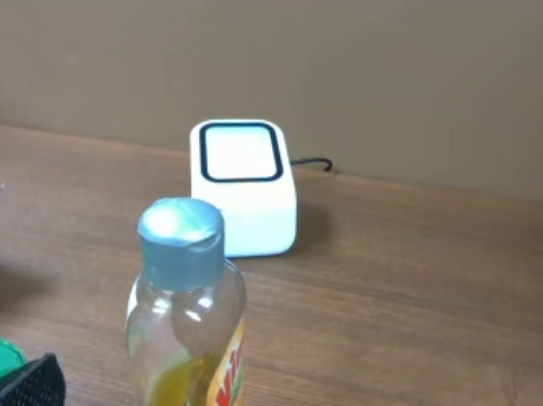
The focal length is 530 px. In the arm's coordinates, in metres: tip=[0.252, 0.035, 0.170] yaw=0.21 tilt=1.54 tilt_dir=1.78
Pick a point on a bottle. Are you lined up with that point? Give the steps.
Bottle: at (190, 295)
Spot straight below the gripper: below the image
Error right in the image ≈ -0.044 m
Error up in the image ≈ 0.089 m
Image right, in the arm's axes = (cos(yaw), sin(yaw)) = (cos(0.21), sin(0.21)) = (0.978, 0.208)
Image up, in the arm's axes = (-sin(yaw), cos(yaw)) = (-0.208, 0.978)
Move = error right * image right + error up * image up = -0.044 * (0.978, 0.208) + 0.089 * (-0.208, 0.978) = (-0.062, 0.078) m
New position = tip + move = (0.252, 0.035) + (-0.062, 0.078) = (0.190, 0.113) m
Length of the move = sqrt((-0.062)^2 + 0.078^2) = 0.100 m
Lined up (within 0.02 m)? 0.100 >= 0.02, so no
